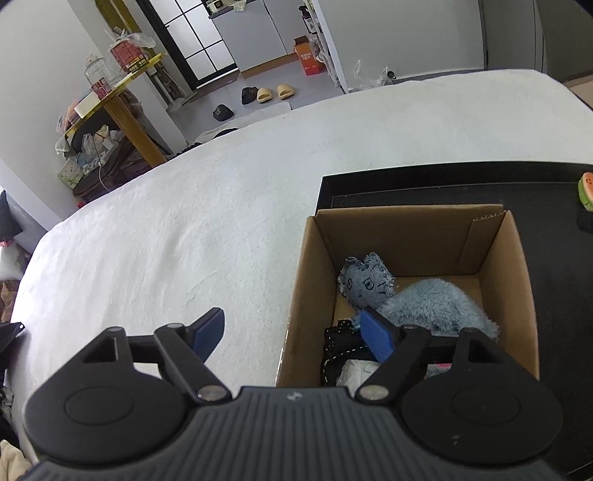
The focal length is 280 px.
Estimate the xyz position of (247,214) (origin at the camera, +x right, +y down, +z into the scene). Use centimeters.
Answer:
(-6.5, -4.7, 38.5)

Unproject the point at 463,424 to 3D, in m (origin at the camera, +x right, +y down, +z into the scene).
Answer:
(0.037, 0.039, 0.043)

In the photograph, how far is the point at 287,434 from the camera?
0.047 metres

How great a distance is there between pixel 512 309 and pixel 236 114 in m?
1.872

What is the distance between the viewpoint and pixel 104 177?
1009 millimetres

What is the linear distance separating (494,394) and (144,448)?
82 millimetres

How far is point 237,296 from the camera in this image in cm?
30.8

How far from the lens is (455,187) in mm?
275

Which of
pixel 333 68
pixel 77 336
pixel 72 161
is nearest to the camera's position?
pixel 77 336

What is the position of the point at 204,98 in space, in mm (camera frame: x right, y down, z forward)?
(-833, -1393, 2216)

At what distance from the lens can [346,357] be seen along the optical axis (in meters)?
0.200

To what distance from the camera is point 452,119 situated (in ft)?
1.158

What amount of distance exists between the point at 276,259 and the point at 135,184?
515 millimetres

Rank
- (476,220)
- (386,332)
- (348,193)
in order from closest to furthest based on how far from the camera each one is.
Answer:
(386,332) < (476,220) < (348,193)

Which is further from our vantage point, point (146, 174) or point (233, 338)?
point (146, 174)

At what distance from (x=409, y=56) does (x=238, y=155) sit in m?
1.197

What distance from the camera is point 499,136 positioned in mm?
300

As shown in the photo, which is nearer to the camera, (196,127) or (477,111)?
(477,111)

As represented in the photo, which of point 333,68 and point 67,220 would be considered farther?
point 333,68

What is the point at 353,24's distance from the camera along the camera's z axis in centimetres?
95.6

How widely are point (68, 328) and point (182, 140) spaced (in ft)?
4.870

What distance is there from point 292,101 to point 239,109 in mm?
421

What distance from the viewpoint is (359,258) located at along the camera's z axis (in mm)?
226
